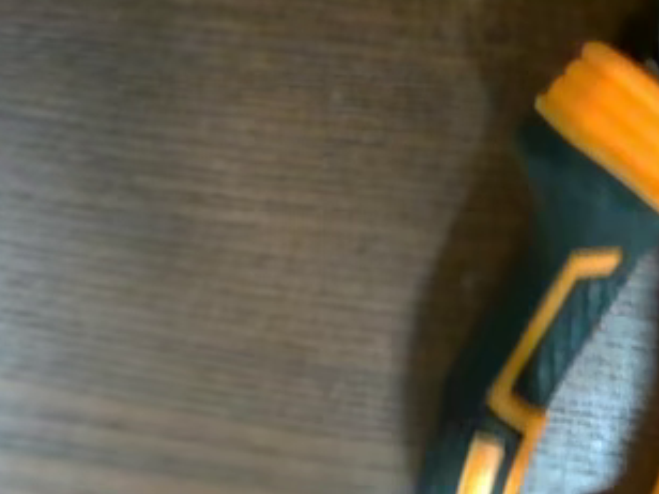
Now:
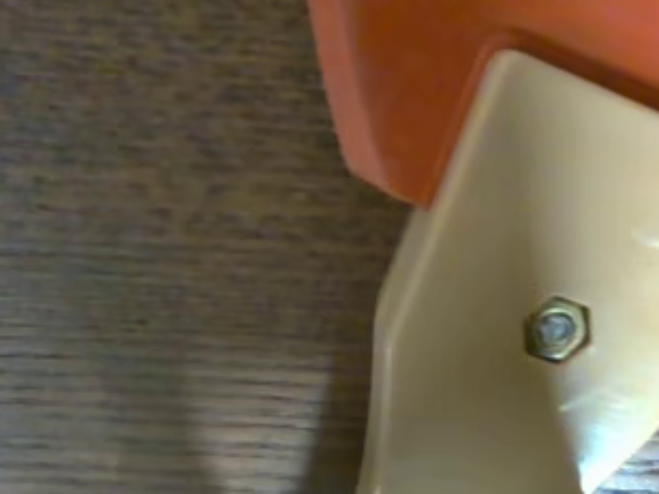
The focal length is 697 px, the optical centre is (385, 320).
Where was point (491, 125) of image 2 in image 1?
out of view
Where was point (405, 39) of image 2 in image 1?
out of view
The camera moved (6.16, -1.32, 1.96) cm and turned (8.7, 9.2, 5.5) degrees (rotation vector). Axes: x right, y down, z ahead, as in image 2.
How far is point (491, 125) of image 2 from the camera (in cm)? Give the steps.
Same point in image 1: out of view, so can't triangulate
Depth ≈ 6.8 cm
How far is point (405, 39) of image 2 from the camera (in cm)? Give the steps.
Same point in image 1: out of view, so can't triangulate
Depth ≈ 6.8 cm
